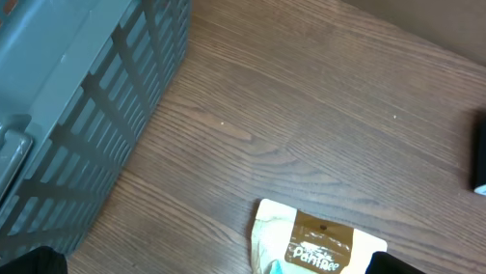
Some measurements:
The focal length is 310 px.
[request] Looking at a transparency of this image from its reverse side, is the grey plastic basket seen at <42, 61> to the right or left?
[reply] right
[request] Would the beige snack pouch mostly fit inside a crop of the image's left half?
[reply] no
